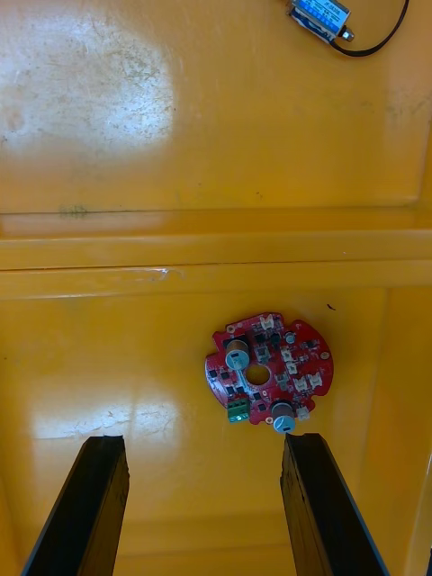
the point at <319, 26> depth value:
0.191 m
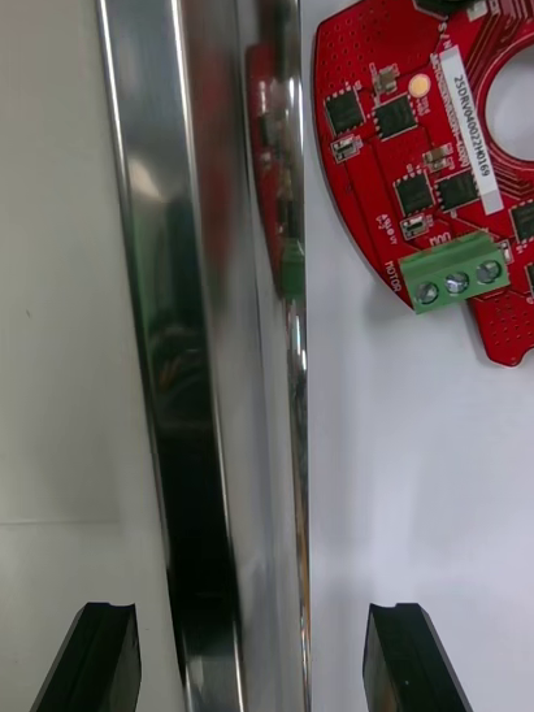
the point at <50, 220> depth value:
0.098 m
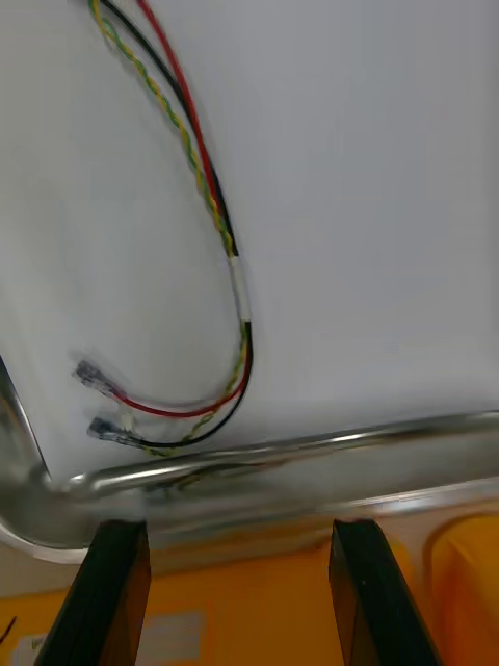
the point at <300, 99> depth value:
0.127 m
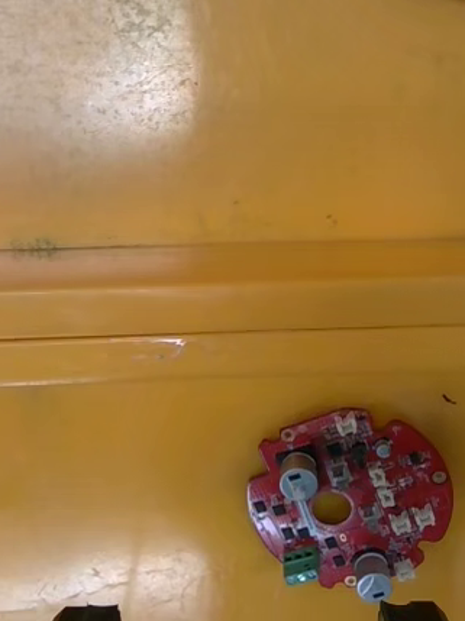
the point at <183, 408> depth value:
0.247 m
